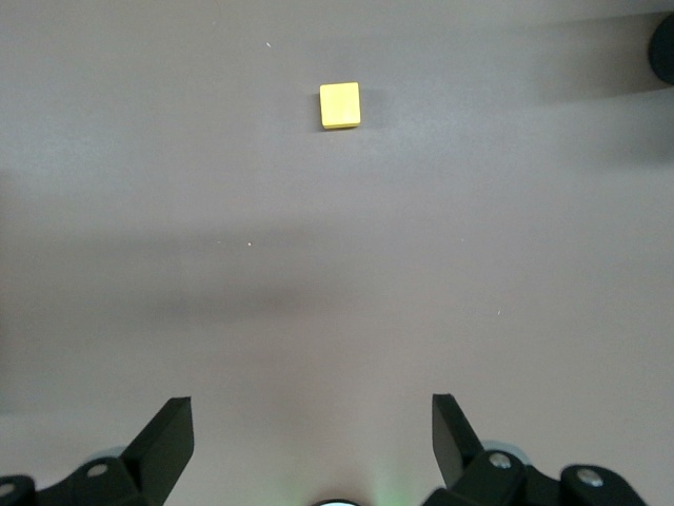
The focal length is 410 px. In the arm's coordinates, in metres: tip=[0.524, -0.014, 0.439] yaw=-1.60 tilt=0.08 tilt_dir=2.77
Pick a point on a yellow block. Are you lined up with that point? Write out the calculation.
Yellow block: pixel (340, 99)
Going straight down, the gripper lands at: (337, 237)
Gap right in the image ≈ 0.009 m
Gap up in the image ≈ 0.184 m
Image right, in the arm's axes = (cos(yaw), sin(yaw)) = (cos(-1.60), sin(-1.60)) = (-0.029, -1.000)
Image up, in the arm's axes = (-sin(yaw), cos(yaw)) = (1.000, -0.029)
Move = gap right · image right + gap up · image up = 0.009 · (-0.029, -1.000) + 0.184 · (1.000, -0.029) = (0.184, -0.014) m
Goal = tip + move = (0.524, -0.014) + (0.184, -0.014) = (0.708, -0.028) m
Distance to move = √(0.184² + (-0.014)²) = 0.185 m
Lined up (within 0.02 m)? 0.185 ≥ 0.02, so no
